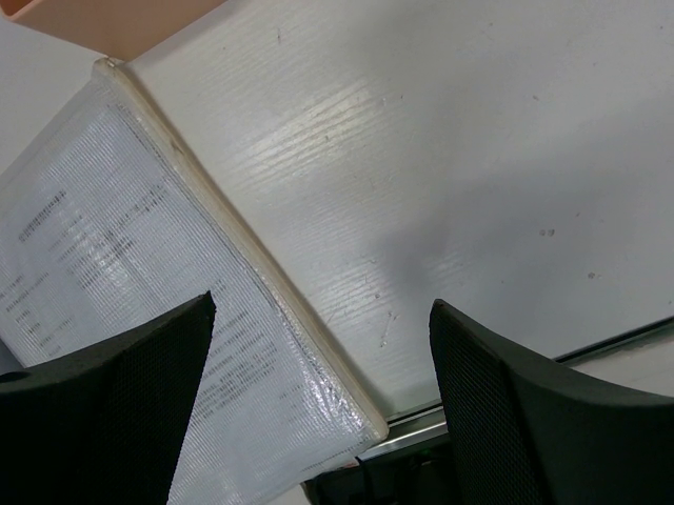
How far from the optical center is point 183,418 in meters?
0.122

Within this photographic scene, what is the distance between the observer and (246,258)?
29.1 centimetres

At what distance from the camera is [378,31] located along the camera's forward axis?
0.829 ft

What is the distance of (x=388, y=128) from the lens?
0.264m

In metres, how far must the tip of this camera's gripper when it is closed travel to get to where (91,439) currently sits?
0.084

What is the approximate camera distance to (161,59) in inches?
10.90

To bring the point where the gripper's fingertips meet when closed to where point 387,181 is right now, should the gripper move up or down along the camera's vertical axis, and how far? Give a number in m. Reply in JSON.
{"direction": "up", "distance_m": 0.066}

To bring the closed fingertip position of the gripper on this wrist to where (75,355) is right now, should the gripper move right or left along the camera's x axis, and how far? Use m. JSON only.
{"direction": "left", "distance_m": 0.050}

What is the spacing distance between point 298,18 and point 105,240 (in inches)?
8.28

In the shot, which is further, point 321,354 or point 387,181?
point 321,354

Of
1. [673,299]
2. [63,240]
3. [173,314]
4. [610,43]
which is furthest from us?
[63,240]

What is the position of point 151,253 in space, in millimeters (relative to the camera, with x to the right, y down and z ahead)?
(-137, -2, 305)

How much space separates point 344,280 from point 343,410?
0.094m

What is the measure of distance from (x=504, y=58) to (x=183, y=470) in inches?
15.24

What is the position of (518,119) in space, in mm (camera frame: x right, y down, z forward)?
(112, -83, 251)

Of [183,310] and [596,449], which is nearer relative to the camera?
[596,449]

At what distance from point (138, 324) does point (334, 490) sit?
20.2 centimetres

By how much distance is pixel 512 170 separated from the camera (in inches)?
10.16

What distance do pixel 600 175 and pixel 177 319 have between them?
25.6cm

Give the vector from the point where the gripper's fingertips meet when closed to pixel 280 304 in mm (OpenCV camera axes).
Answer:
(-33, 18, 145)

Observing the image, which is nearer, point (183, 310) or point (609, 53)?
point (183, 310)

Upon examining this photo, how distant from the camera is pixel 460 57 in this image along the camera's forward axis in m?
0.249

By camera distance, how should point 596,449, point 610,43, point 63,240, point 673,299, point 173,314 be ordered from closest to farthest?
point 596,449 < point 173,314 < point 610,43 < point 673,299 < point 63,240

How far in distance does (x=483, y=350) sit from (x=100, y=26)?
26.2 centimetres

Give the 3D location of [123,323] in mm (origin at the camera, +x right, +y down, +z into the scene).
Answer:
(-167, 54, 323)

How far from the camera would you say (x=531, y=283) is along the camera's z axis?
271 millimetres

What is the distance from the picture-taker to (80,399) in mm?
74
